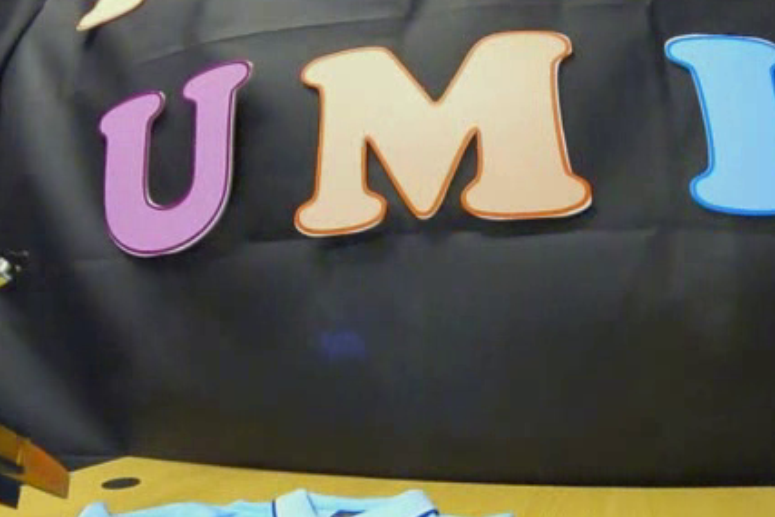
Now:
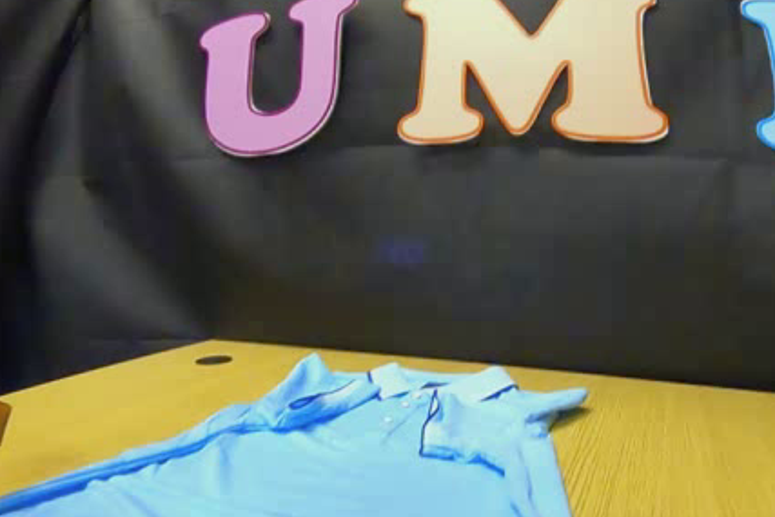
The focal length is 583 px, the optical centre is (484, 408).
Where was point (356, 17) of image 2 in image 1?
[251, 92]
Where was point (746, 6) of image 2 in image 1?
[671, 47]
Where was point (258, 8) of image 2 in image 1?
[155, 86]
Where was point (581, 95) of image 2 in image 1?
[493, 166]
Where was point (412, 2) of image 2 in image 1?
[310, 72]
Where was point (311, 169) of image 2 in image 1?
[209, 270]
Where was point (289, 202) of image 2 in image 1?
[190, 308]
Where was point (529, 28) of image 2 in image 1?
[433, 93]
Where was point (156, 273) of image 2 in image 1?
[68, 386]
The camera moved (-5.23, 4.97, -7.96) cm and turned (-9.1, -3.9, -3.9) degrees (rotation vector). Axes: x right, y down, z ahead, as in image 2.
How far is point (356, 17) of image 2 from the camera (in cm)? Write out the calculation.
In image 1: (251, 92)
Lens distortion: too large to triangulate
Depth ~ 67.3 cm
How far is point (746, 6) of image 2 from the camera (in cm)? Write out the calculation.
In image 1: (671, 47)
Lens distortion: too large to triangulate
Depth ~ 55.4 cm
